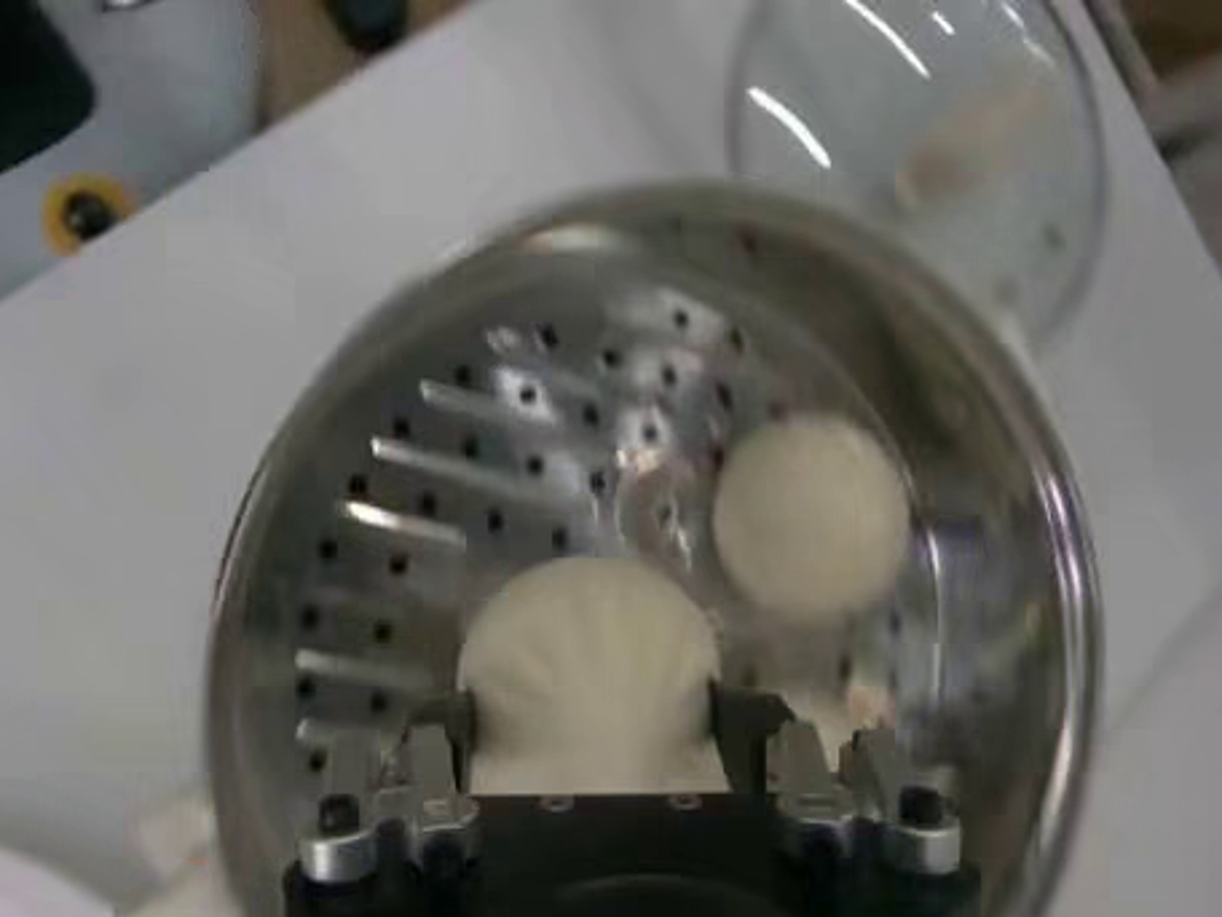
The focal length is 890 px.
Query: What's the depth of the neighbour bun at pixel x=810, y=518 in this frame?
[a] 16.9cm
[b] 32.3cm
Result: b
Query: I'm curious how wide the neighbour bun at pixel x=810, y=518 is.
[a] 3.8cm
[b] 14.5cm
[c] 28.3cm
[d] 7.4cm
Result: d
